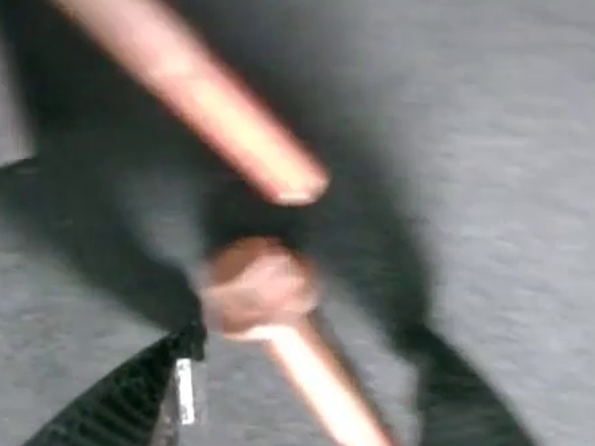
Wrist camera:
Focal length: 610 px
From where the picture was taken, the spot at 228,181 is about 113 mm away.
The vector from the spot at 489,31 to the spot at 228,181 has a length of 50 mm.
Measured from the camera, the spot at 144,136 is 109 mm away.
